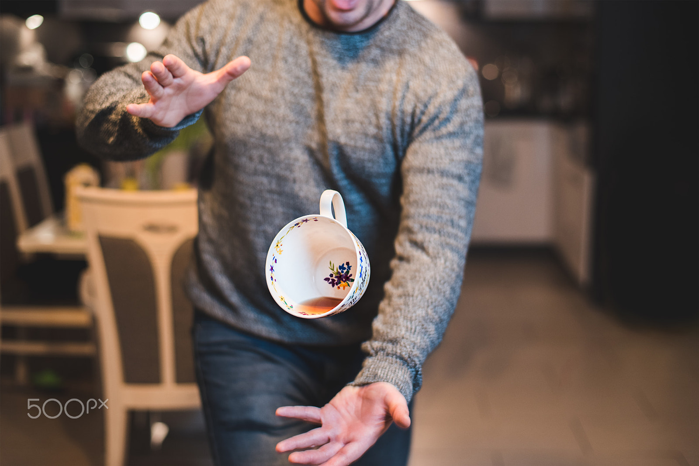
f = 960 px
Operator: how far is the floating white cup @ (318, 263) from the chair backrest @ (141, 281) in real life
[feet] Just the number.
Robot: 4.0
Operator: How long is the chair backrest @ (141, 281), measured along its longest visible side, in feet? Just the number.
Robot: 1.5
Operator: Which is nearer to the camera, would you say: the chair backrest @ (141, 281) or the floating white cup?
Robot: floating white cup
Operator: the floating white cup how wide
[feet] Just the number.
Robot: 0.4
